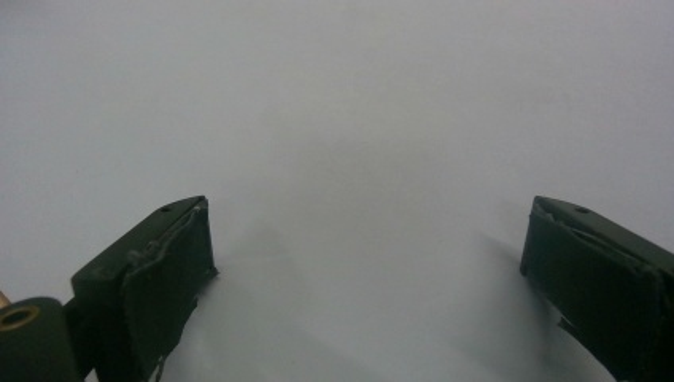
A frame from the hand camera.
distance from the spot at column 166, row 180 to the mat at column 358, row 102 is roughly 78 mm
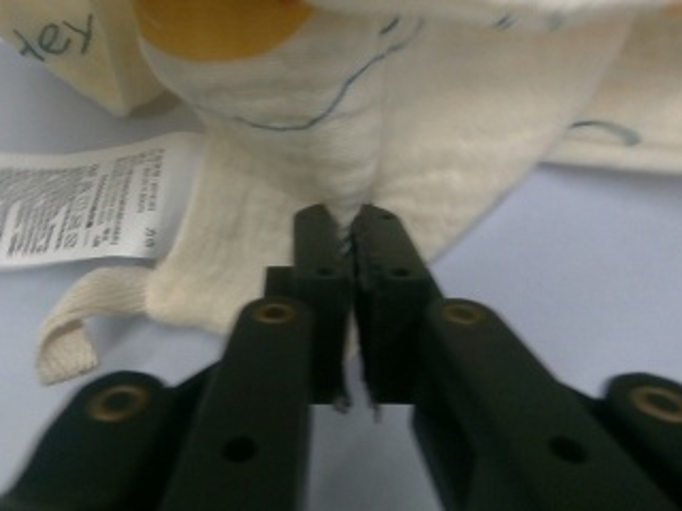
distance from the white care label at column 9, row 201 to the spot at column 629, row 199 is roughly 153 mm
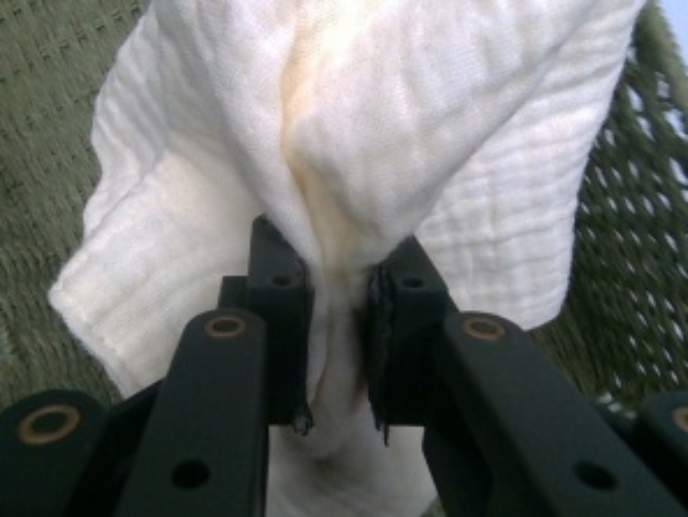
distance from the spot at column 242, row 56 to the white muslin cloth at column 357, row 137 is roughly 26 mm
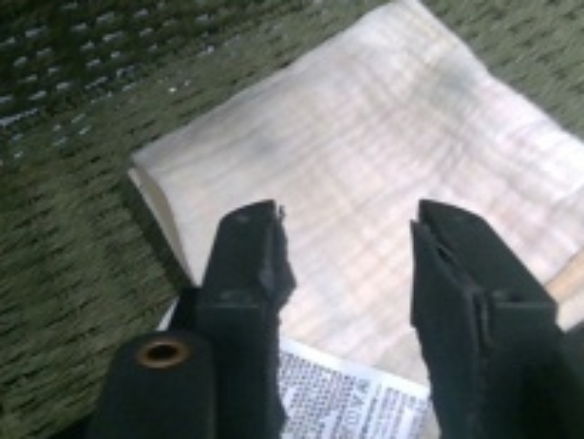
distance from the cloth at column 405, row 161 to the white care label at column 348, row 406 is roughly 95 mm
